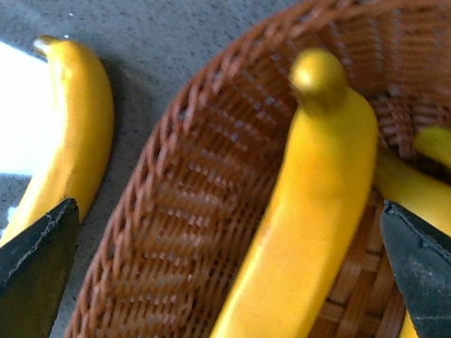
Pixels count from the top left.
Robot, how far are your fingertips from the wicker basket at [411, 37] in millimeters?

115

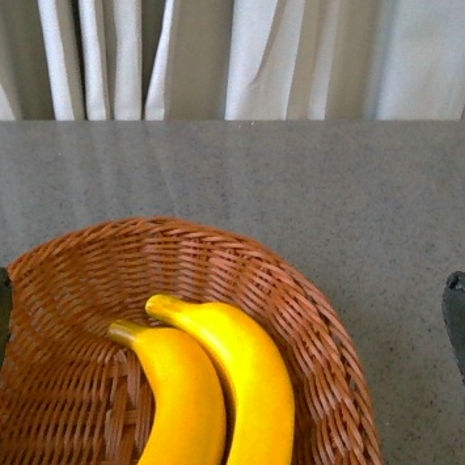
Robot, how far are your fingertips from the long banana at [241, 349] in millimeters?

211

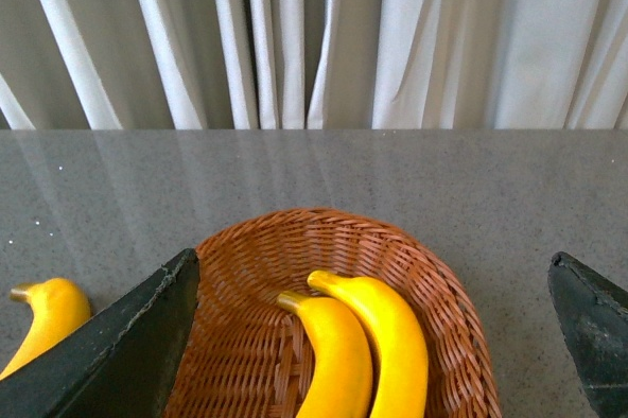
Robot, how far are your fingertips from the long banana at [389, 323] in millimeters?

206

